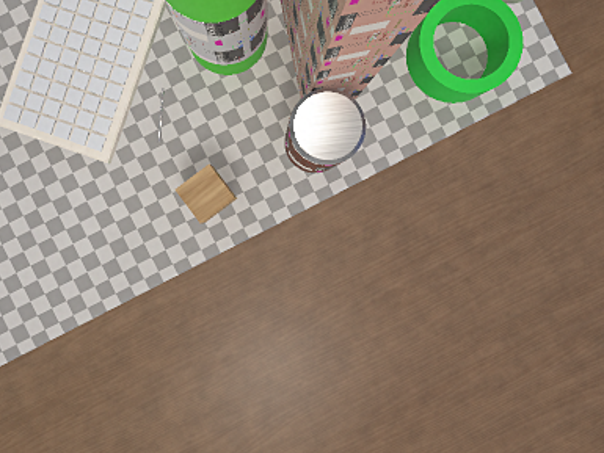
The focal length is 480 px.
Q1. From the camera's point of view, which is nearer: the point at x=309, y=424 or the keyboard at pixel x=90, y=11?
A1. the keyboard at pixel x=90, y=11

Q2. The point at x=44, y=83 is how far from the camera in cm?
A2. 48.7 cm

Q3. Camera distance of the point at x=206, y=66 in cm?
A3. 50.2 cm

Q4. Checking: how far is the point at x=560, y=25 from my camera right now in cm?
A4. 141.8 cm

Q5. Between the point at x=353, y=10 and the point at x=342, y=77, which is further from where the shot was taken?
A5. the point at x=342, y=77

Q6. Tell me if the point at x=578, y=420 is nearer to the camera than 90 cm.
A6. nope

